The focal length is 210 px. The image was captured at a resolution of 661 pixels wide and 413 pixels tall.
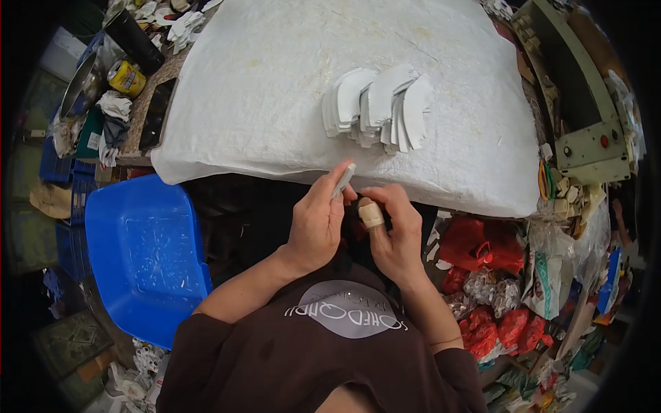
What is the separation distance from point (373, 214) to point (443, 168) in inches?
8.24

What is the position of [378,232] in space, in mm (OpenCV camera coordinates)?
(50, 25, 214)

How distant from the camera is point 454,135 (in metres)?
0.336

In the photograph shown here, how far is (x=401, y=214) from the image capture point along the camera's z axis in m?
0.200

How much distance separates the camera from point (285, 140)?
317 mm

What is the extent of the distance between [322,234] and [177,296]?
68.1cm

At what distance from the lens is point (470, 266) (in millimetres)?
820

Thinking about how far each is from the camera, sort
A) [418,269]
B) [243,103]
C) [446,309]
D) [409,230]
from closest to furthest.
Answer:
[409,230], [418,269], [446,309], [243,103]

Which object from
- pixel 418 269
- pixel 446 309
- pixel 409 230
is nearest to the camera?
pixel 409 230

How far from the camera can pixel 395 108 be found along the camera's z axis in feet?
0.803

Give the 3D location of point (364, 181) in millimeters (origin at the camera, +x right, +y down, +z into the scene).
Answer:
(55, -44, 337)

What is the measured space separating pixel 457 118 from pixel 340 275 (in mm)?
377

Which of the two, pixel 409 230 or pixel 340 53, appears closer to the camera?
pixel 409 230

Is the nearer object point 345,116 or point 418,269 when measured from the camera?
point 418,269

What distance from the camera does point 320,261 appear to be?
23.3 centimetres

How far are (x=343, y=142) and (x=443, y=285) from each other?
1.144 meters

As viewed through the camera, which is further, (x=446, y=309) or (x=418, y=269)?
(x=446, y=309)

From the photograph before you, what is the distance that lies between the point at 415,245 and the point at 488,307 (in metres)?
1.118

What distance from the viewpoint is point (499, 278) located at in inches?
34.66

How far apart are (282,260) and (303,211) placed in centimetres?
7.1

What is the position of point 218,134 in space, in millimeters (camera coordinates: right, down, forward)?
(-191, -127, 310)

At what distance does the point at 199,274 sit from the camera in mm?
395

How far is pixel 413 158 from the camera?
32.9 centimetres
